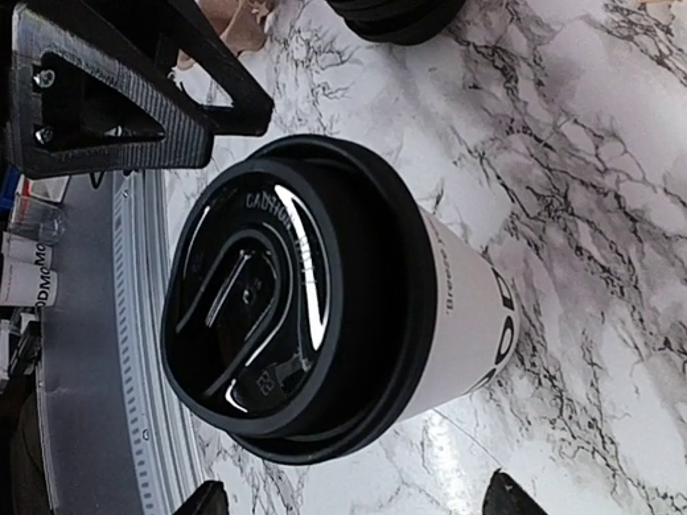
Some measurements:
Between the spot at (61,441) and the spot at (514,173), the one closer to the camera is the spot at (514,173).
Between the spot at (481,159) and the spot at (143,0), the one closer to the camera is the spot at (143,0).
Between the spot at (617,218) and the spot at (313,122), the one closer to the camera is the spot at (617,218).
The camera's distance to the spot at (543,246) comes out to 18.6 centimetres.
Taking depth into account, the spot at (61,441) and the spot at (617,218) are 73.2 centimetres apart.
